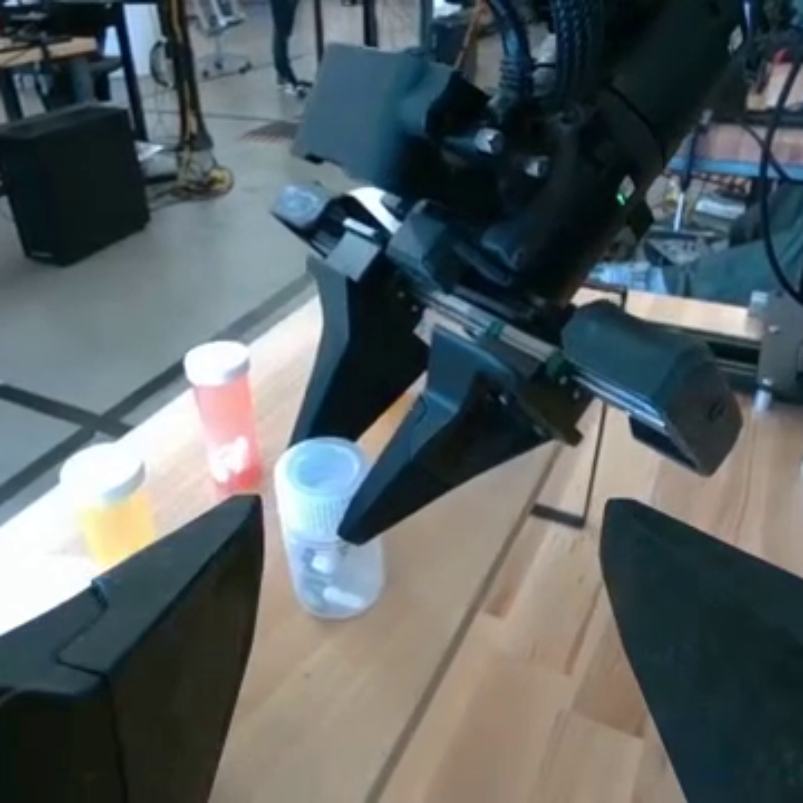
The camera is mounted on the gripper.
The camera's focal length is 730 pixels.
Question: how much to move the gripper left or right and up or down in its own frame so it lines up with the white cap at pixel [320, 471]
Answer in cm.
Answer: left by 3.1 cm, then down by 4.6 cm

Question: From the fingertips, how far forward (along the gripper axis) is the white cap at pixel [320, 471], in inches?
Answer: around 4.8 in

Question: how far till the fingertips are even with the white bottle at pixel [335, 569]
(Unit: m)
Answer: around 0.116 m

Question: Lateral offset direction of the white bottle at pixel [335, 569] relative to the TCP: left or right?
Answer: left

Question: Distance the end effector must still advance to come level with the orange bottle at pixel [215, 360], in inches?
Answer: around 7.7 in

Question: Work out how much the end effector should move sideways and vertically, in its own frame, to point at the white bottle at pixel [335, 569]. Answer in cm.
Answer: left by 2.6 cm, then down by 8.1 cm

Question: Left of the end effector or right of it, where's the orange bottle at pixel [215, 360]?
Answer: left

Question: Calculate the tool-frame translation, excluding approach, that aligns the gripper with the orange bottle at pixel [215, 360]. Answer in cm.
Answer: left by 8.1 cm, then down by 3.0 cm

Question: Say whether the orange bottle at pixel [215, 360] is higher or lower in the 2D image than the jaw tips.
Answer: higher

